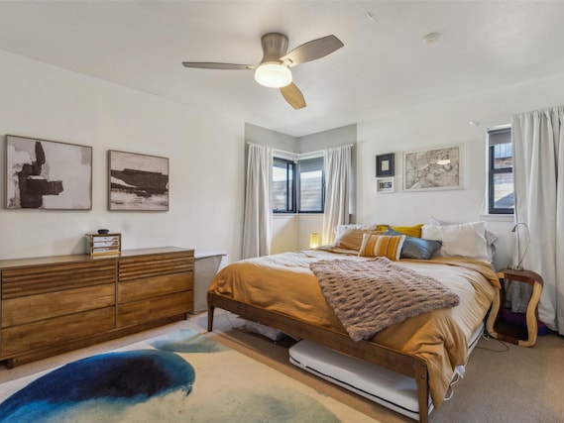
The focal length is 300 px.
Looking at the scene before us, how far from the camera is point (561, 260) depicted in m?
2.78

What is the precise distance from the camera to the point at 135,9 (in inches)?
79.8

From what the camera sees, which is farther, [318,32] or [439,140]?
[439,140]

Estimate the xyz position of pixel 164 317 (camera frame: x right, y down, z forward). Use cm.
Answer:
(-122, 109, 308)

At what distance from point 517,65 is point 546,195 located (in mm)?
1264

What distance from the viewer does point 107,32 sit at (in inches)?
90.2

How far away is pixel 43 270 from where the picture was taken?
2.38m

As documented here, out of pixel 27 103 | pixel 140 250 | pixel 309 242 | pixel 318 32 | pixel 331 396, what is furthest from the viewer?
pixel 309 242

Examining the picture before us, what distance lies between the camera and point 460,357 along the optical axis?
66.4 inches

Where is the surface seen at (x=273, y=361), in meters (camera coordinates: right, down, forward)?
(-0.07, 1.18, 2.35)

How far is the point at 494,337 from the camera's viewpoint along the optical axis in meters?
2.73

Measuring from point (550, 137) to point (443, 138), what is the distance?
1031 mm

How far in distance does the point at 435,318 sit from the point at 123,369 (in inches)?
85.9

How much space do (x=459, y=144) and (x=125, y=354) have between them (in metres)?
4.09

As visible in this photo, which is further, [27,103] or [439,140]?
[439,140]

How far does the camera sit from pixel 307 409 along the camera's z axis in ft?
5.79

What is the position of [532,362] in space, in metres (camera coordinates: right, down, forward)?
(1.96, 1.18, 2.31)

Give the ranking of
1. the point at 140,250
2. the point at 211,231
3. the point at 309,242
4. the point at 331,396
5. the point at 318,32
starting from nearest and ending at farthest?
1. the point at 331,396
2. the point at 318,32
3. the point at 140,250
4. the point at 211,231
5. the point at 309,242

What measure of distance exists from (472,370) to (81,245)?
360 cm

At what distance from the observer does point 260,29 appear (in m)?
2.20

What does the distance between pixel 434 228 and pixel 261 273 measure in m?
2.13

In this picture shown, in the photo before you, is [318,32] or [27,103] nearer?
[318,32]

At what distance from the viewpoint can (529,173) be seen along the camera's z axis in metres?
2.98
